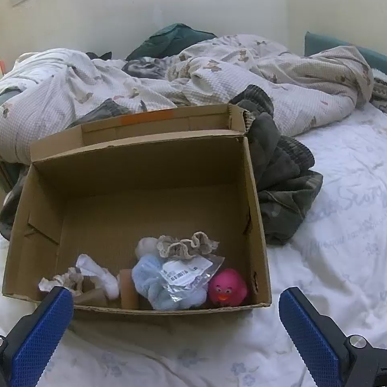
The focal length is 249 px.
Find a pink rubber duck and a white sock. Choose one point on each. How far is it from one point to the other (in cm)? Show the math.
Pink rubber duck: at (226, 287), depth ≈ 24.6 cm
White sock: at (101, 276), depth ≈ 28.7 cm
Gap across the image ≈ 14.3 cm
Depth gap = 28.7 − 24.6 = 4.1 cm
Distance = √(gap across the image² + depth gap²) = √(14.3² + 4.1²) = 14.9 cm
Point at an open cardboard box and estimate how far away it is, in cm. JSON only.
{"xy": [140, 169], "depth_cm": 31.6}
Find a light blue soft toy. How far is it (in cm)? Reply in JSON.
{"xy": [158, 282], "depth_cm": 25.5}
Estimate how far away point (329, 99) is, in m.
0.572
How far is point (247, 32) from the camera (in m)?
1.265
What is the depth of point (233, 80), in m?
0.478
